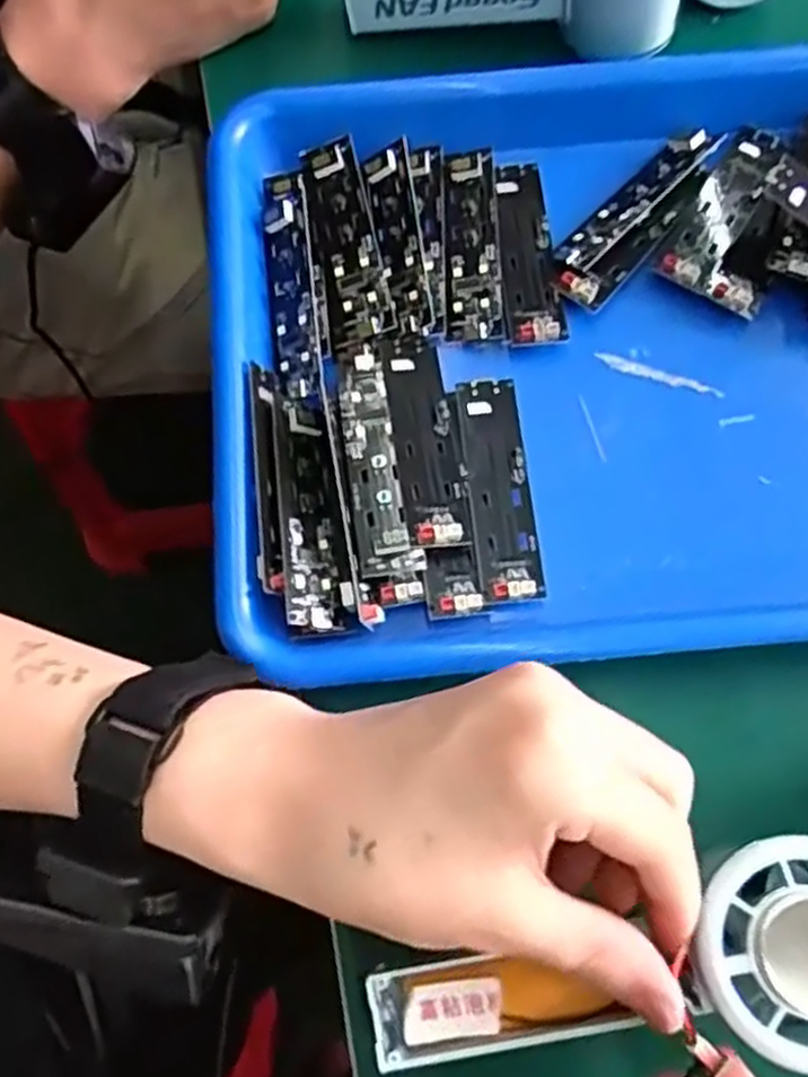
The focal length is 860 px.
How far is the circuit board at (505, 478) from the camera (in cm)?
32.5
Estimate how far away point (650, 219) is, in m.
0.355
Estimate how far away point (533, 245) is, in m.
0.356
